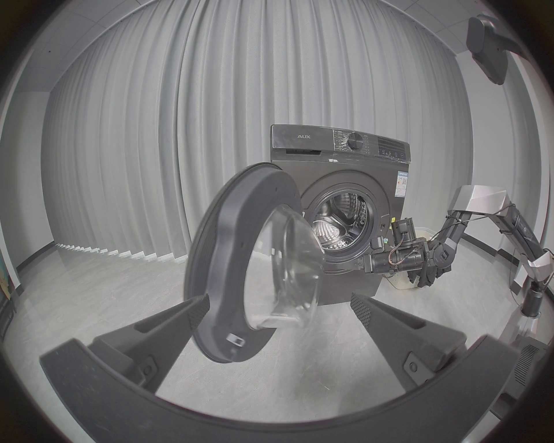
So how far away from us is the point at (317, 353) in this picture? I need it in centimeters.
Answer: It's 49.7 centimeters away.
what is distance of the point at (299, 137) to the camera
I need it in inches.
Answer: Around 18.2 inches.
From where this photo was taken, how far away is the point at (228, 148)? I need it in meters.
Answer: Roughly 0.928 meters from the viewpoint.
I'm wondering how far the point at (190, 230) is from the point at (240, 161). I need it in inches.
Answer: Looks like 25.3 inches.
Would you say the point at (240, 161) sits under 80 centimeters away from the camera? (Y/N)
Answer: N
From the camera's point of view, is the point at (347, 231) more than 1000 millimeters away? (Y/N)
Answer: N
